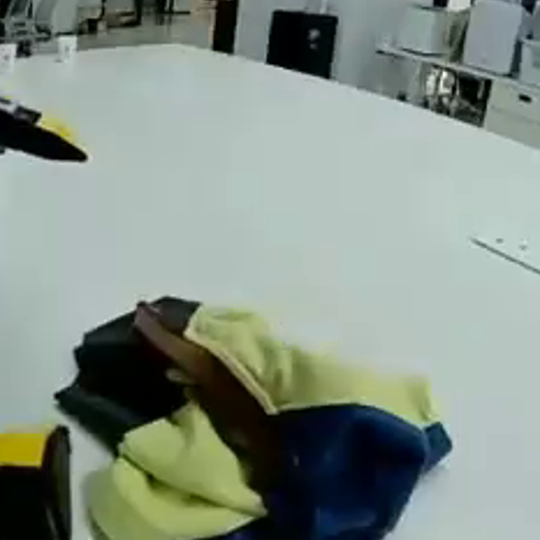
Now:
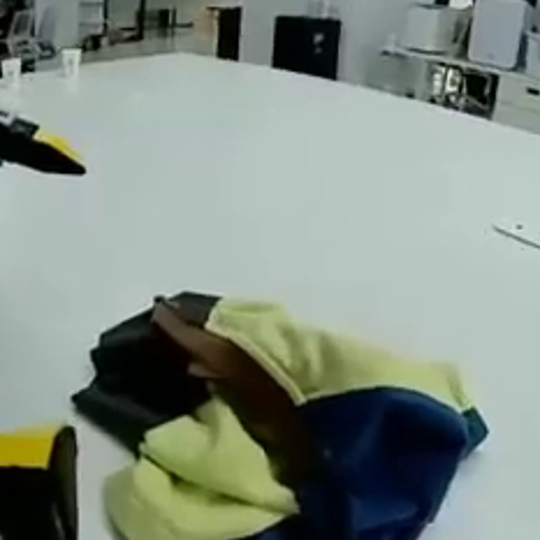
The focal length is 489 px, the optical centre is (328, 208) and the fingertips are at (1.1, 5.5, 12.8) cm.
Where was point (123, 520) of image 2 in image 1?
[101, 515]
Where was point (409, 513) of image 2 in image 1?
[369, 521]
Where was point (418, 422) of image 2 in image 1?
[381, 438]
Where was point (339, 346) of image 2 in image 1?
[311, 361]
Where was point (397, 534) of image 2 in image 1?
out of view
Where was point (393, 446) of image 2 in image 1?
[357, 459]
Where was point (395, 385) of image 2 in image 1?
[360, 403]
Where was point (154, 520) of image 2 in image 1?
[130, 516]
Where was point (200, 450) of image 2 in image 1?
[176, 453]
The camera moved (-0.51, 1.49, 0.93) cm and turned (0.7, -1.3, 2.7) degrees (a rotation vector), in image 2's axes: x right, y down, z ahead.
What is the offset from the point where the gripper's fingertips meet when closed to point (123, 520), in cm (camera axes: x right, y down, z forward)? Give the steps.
In image 1: (101, 515)
Lens distortion: too large to triangulate
Depth: about 19.6 cm
Right of the camera: about -10.4 cm
Down from the camera: about 15.9 cm
Offset = (right, down, depth) - fingertips = (-10.4, 15.9, 19.6) - (1.1, 5.5, 12.8) = (-11.5, 10.4, 6.8) cm
Would closing now pinch that exact spot? no
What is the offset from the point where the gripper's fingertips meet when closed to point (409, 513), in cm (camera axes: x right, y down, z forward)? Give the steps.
In image 1: (369, 521)
Lens distortion: too large to triangulate
Depth: about 20.1 cm
Right of the camera: about 3.9 cm
Down from the camera: about 14.8 cm
Offset = (right, down, depth) - fingertips = (3.9, 14.8, 20.1) - (1.1, 5.5, 12.8) = (2.8, 9.3, 7.3) cm
Would closing now pinch that exact spot? no
